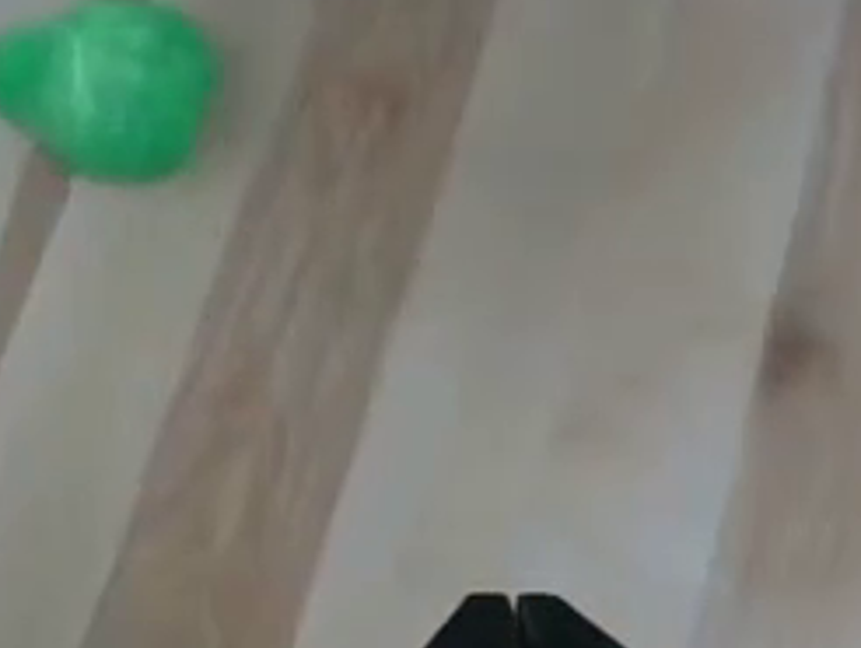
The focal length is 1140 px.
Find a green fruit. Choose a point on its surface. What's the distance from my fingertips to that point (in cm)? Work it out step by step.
Where the fingertips would meet: pixel (519, 640), depth ≈ 10.9 cm
Green fruit: pixel (99, 75), depth ≈ 27.2 cm
Ahead = object depth − fingertip depth = 27.2 − 10.9 = 16.3 cm
Right of the fingertips ≈ -8.4 cm
Down from the fingertips ≈ -10.7 cm
Total distance = √(ahead² + right² + down²) = √(16.3² + (-8.4)² + (-10.7)²) = 21.2 cm
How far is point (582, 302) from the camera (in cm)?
28.0
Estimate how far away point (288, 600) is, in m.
0.26
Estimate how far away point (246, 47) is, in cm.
29.8
